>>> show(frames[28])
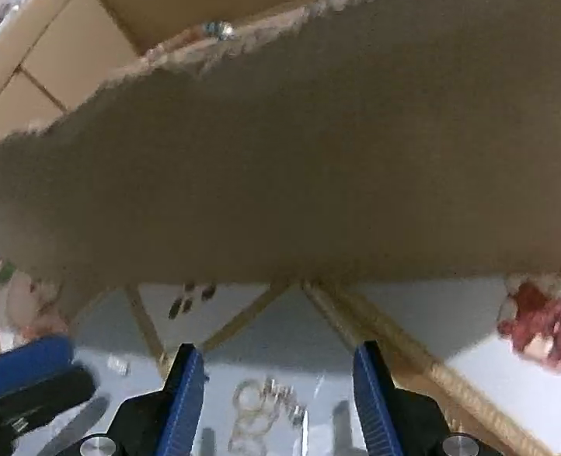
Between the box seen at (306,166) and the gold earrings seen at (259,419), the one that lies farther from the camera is the gold earrings.
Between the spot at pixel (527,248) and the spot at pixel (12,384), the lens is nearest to the spot at pixel (527,248).
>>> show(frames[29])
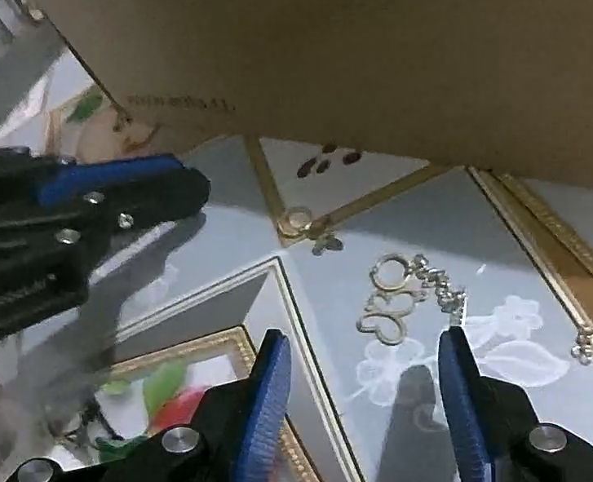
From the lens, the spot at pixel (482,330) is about 13.6 centimetres away.
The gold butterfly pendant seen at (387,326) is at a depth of 14.9 centimetres.
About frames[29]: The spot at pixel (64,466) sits 17.7 centimetres from the camera.
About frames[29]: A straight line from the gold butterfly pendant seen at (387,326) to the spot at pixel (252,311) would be 4.8 centimetres long.
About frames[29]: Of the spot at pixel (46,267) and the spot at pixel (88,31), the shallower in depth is the spot at pixel (46,267).
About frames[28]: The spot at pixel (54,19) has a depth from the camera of 28.8 centimetres.
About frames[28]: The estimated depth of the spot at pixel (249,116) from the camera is 10.0 centimetres.
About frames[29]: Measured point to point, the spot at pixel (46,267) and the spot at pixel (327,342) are 8.6 centimetres apart.
